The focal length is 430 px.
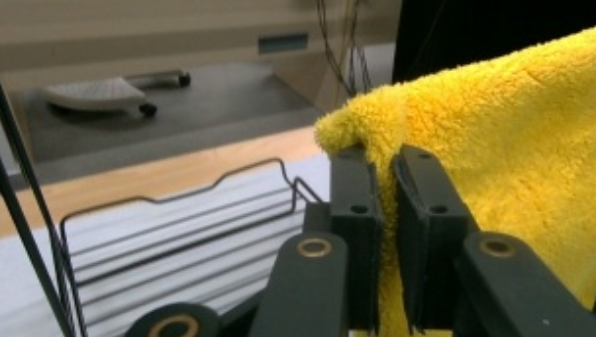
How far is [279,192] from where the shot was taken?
0.459 metres

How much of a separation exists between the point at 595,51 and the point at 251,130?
5.520 feet

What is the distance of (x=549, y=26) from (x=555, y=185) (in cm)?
141.5

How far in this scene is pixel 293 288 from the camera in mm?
61

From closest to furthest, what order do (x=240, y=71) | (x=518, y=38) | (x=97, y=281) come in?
1. (x=97, y=281)
2. (x=518, y=38)
3. (x=240, y=71)

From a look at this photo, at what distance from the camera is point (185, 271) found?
0.367m

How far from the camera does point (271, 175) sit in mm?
486

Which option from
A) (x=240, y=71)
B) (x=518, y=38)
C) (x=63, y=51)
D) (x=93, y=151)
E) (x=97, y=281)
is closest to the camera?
(x=97, y=281)

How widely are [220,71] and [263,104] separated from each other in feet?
1.423

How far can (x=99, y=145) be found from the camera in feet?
5.352

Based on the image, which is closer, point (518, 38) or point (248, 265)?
point (248, 265)

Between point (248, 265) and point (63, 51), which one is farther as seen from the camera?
point (63, 51)

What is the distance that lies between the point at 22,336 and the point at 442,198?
33.7cm

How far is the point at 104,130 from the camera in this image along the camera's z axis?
172.8cm

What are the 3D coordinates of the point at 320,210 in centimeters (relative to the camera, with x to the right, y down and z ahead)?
(0.5, 0.9, 9.0)

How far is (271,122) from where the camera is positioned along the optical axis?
1.860 m

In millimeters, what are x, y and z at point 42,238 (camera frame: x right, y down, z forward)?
(-222, 61, 394)

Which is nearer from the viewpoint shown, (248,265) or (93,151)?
(248,265)

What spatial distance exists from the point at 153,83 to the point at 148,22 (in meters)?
0.777

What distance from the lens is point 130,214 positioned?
0.423 meters

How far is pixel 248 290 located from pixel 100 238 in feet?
0.477

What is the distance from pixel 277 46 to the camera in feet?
5.338

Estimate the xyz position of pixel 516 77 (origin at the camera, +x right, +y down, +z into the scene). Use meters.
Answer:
(0.068, -0.028, 0.126)
